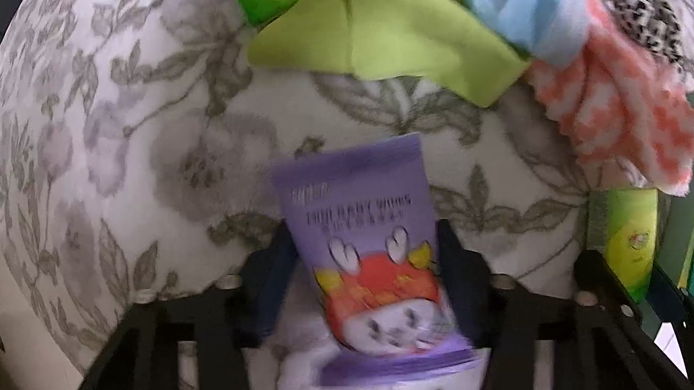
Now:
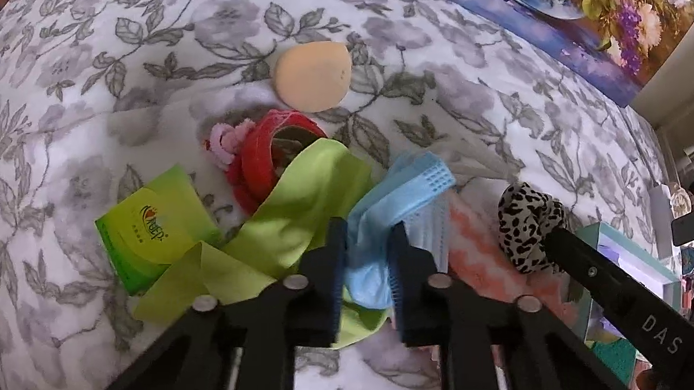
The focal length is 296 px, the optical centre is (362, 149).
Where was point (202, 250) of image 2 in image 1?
out of view
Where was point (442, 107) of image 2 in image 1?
out of view
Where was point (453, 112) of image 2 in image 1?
out of view
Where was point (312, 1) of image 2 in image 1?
out of view
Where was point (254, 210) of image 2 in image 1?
out of view
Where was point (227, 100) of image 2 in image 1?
out of view
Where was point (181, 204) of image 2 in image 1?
out of view
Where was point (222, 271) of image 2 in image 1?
out of view
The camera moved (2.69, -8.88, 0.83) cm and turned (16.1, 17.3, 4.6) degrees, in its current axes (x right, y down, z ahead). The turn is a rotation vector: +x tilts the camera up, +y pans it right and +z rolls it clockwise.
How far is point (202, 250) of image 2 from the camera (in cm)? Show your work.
Match in image 1: out of view, so can't triangulate
Depth ≈ 10.6 cm
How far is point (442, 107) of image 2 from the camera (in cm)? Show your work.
Match in image 1: out of view, so can't triangulate
Depth ≈ 22.9 cm
